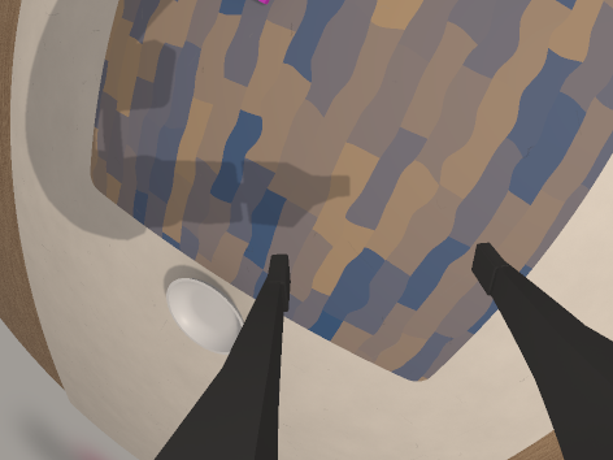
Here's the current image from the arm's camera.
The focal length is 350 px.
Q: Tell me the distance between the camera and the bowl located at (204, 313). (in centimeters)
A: 30.7 cm.
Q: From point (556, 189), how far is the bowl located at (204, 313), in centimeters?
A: 29.4 cm.
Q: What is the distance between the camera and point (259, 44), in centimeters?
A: 19.0 cm.
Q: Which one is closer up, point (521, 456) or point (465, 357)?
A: Point (465, 357).
